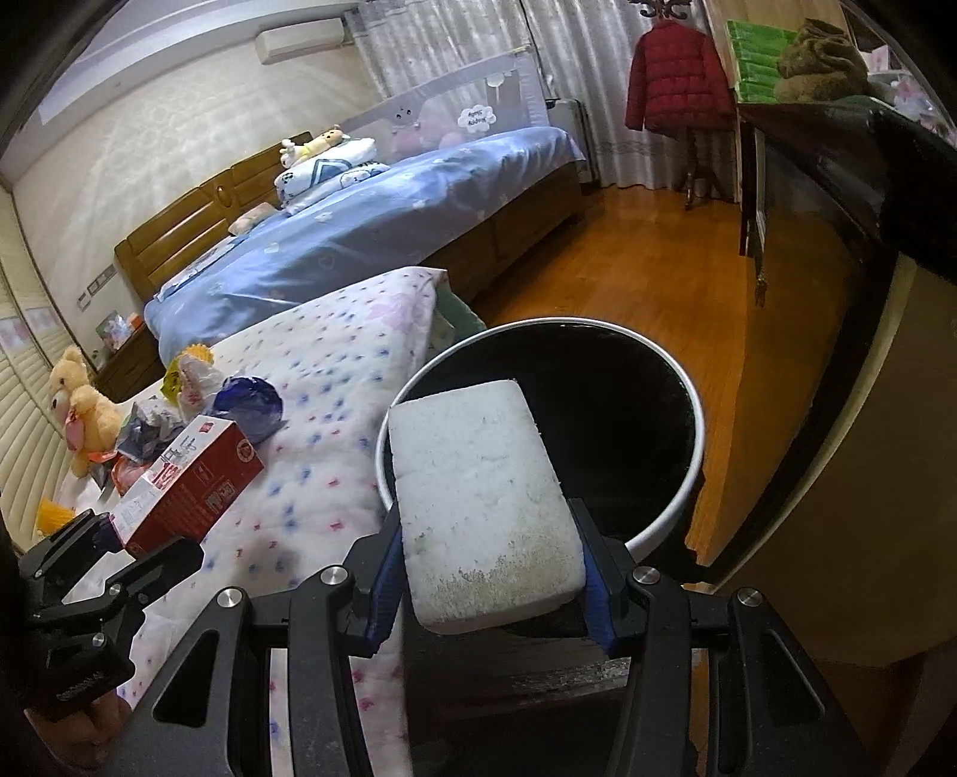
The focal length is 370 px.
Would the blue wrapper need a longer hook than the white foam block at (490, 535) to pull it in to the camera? yes
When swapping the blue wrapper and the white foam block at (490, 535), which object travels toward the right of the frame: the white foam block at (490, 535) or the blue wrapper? the blue wrapper
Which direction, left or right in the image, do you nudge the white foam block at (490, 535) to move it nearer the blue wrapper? left
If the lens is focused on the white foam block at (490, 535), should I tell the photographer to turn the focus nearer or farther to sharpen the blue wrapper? farther
